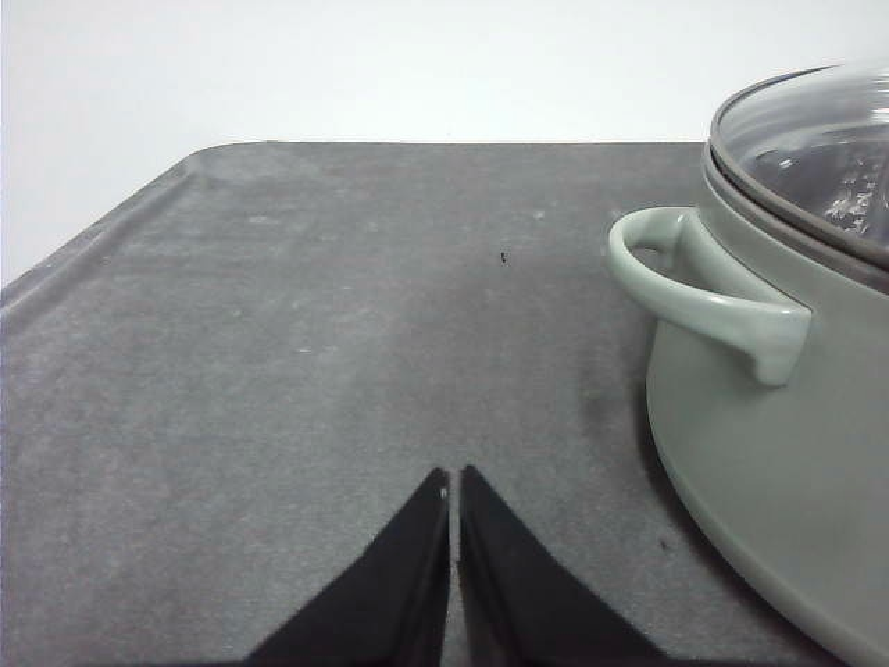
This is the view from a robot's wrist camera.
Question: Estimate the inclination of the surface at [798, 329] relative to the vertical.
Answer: 10°

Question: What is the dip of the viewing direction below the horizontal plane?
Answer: 33°

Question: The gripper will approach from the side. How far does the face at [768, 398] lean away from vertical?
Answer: 1°

